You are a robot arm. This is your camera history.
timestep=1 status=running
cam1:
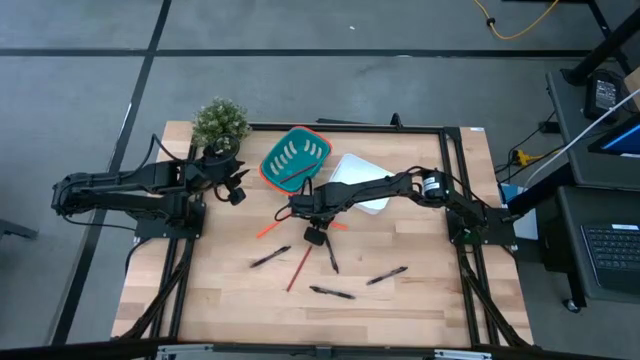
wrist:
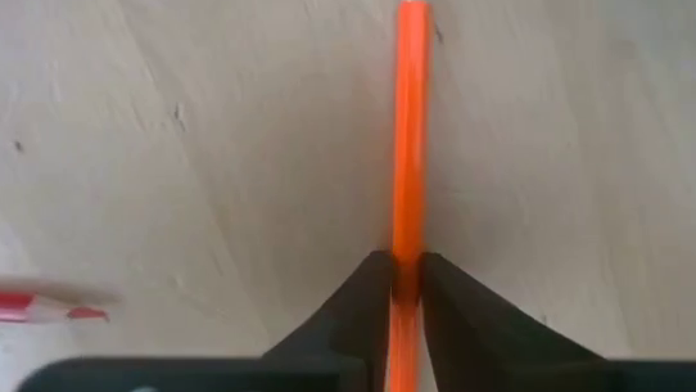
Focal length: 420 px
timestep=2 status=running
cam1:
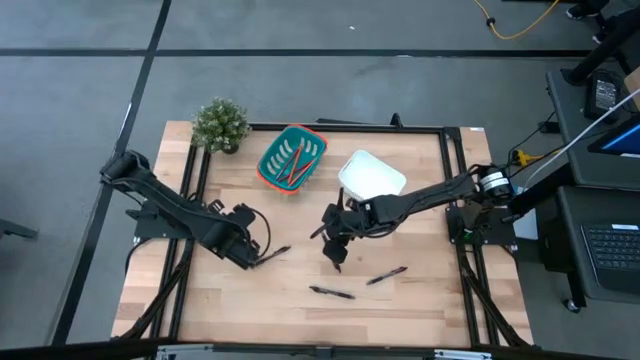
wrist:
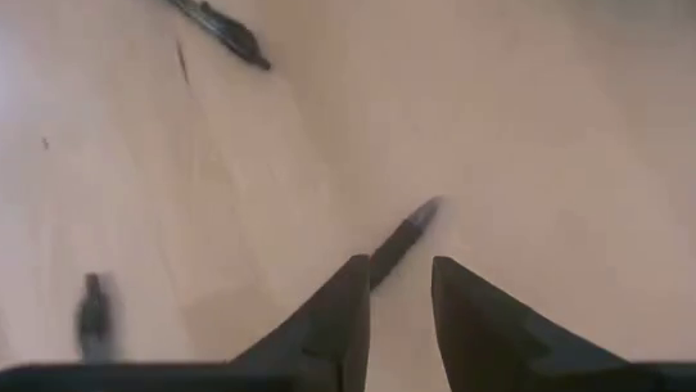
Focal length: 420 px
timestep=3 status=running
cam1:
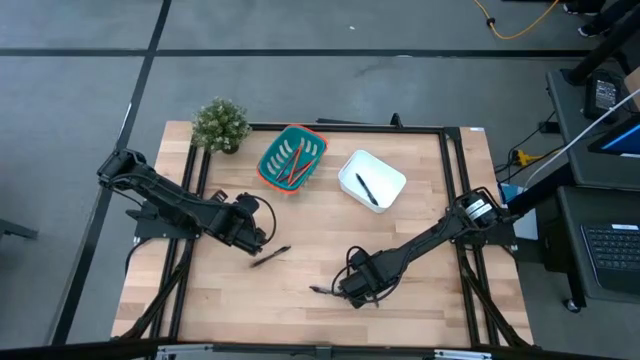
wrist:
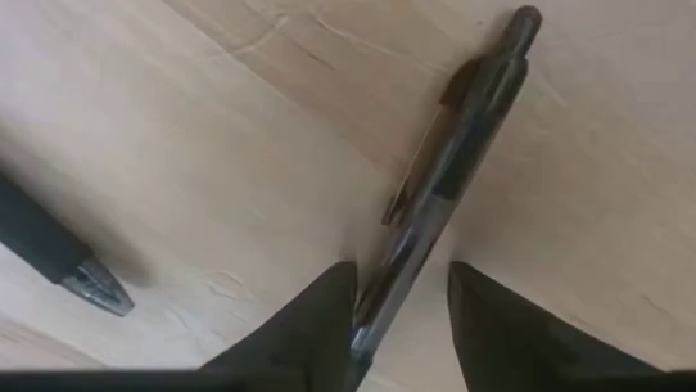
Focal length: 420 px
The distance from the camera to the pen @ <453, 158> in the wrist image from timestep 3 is 9.1 centimetres.
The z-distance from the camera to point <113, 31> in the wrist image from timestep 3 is 8.7 centimetres.
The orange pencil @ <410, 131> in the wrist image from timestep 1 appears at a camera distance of 9.8 centimetres.
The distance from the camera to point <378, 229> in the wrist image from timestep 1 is 10.4 centimetres.
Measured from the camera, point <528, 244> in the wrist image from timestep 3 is 10.3 centimetres away.
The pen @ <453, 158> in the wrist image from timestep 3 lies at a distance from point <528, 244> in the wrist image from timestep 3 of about 3.3 centimetres.
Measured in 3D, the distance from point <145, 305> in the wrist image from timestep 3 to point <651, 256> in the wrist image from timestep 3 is 13.4 centimetres.
